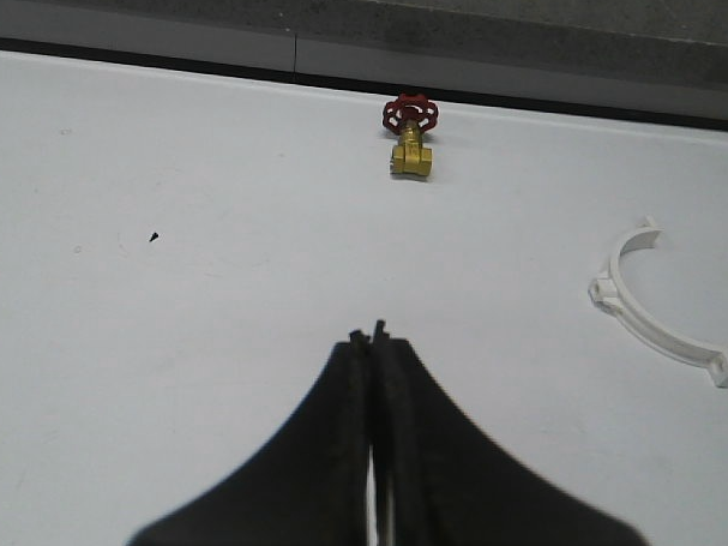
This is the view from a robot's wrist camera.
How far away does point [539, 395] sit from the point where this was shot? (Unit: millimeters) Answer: Looks like 388 millimeters.
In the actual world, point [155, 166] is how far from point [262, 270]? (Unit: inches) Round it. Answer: They're about 6 inches apart.
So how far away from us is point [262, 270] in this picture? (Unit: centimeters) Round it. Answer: About 43 centimeters.
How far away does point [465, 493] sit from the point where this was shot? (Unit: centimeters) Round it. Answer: Around 7 centimeters.
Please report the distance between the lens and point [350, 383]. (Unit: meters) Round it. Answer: It's roughly 0.11 meters from the lens.
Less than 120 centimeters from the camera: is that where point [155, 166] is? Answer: yep
